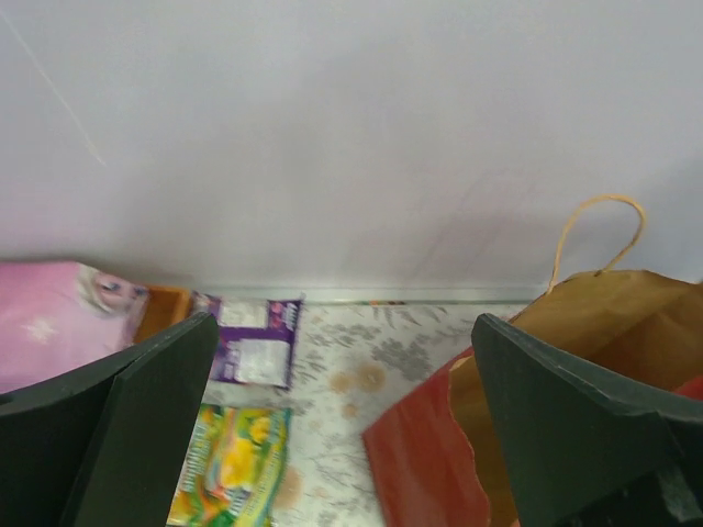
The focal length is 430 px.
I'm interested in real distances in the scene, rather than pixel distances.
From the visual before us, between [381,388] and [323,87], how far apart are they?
0.38 meters

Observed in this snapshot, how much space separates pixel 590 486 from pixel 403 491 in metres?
0.38

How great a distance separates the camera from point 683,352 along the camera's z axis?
402mm

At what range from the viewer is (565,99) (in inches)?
15.66

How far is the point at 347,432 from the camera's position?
533mm

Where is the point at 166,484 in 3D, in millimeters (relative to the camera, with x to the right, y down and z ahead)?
(-50, 57, 112)

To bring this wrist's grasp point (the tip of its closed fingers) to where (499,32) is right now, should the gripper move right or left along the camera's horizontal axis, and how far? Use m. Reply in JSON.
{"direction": "right", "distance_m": 0.119}

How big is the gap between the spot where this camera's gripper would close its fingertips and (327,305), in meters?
0.48

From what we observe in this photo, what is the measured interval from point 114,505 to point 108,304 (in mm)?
467

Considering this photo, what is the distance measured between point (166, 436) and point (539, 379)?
0.314ft

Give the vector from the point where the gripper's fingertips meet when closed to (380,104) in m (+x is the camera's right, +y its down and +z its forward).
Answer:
(0.028, -0.168, 0.236)

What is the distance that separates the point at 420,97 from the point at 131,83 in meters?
0.24

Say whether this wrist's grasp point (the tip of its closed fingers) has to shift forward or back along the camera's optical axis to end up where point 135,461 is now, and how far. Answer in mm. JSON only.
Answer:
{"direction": "back", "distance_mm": 53}

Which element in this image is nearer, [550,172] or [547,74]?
[547,74]

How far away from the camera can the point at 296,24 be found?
0.32 meters

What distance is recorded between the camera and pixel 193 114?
0.38 metres

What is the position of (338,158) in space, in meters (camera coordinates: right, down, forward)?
(-0.015, -0.113, 0.435)

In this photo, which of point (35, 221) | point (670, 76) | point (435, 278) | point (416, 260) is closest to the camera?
point (670, 76)

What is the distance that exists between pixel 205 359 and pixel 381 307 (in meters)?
0.51

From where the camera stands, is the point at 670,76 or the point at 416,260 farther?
the point at 416,260

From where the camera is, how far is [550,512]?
0.10 meters

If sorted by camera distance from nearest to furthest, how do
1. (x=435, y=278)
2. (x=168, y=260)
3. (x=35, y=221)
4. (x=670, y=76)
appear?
1. (x=670, y=76)
2. (x=35, y=221)
3. (x=168, y=260)
4. (x=435, y=278)

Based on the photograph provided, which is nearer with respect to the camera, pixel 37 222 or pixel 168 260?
pixel 37 222

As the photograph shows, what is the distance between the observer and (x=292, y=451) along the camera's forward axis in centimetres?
51.2

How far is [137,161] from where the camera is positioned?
0.42 metres

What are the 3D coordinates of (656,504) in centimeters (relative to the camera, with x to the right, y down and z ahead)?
(4.7, 3.6, 6.5)

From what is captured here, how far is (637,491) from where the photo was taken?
6.7cm
